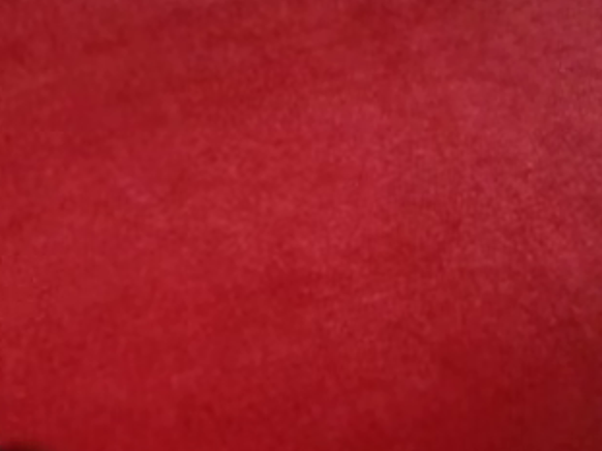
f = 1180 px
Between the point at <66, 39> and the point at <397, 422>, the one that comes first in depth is the point at <397, 422>.
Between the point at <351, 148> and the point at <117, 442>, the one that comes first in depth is the point at <117, 442>.
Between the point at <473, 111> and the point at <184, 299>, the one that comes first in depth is the point at <184, 299>.
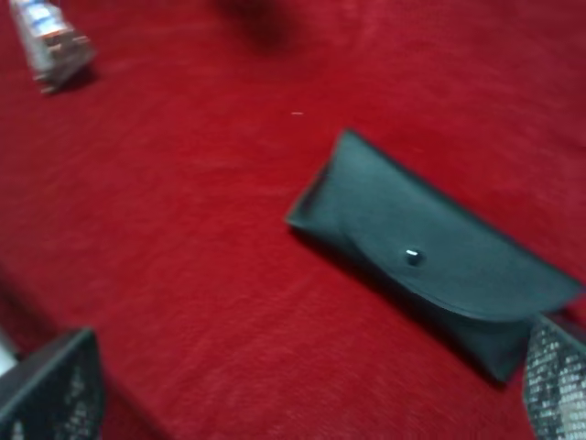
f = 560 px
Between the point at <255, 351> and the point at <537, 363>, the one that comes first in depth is the point at <537, 363>.
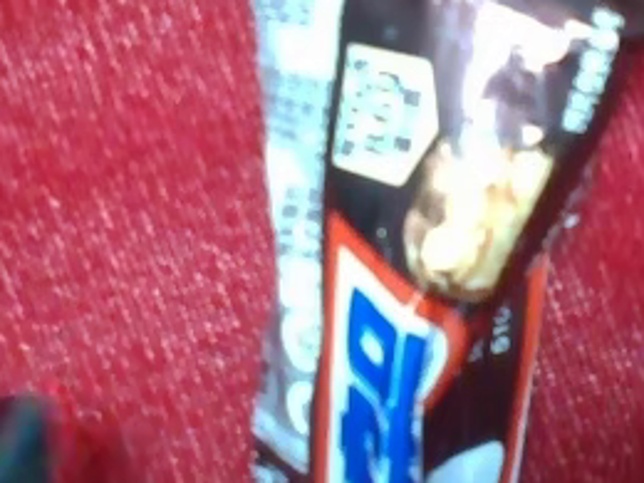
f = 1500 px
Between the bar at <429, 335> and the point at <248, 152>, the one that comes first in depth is the bar at <429, 335>.
